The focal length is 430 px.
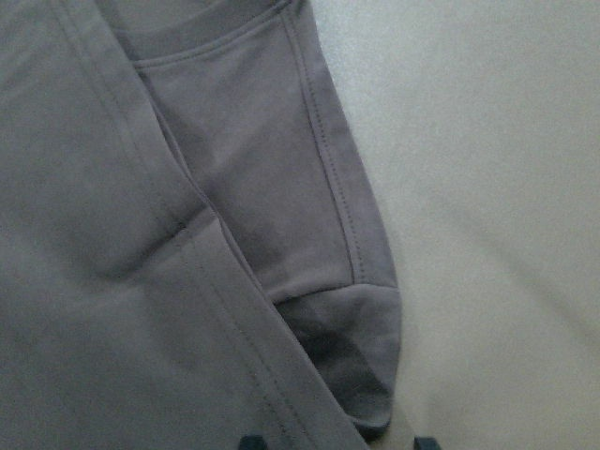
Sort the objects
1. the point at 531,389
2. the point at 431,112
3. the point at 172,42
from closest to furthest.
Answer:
the point at 531,389
the point at 431,112
the point at 172,42

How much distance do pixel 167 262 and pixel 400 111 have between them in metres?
0.115

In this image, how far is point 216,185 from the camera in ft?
0.599

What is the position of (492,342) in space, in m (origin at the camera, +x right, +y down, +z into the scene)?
(0.069, 0.043, 0.156)

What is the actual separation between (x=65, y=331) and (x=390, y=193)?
0.473 ft

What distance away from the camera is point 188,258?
17.7 cm

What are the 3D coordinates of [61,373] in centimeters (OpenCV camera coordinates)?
(-9.6, 6.0, 17.4)

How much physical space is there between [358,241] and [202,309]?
67 millimetres

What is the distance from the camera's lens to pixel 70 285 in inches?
7.20

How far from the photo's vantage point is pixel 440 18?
184mm

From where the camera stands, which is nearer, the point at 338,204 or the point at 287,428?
the point at 287,428

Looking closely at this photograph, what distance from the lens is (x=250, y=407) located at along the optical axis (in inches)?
6.20

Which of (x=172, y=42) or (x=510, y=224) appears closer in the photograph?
(x=510, y=224)

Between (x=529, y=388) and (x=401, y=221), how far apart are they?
7.3 cm

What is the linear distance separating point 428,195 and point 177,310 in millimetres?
109

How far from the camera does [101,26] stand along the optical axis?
0.207 m

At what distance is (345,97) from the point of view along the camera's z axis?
183 millimetres

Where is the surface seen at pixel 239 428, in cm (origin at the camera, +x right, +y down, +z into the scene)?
(-2.2, 7.5, 15.7)

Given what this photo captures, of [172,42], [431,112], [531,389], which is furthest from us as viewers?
[172,42]

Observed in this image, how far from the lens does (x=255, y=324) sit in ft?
0.539

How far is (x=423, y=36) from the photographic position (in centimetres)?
18.4

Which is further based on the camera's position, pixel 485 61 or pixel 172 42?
pixel 172 42

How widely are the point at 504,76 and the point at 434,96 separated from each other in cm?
2.9
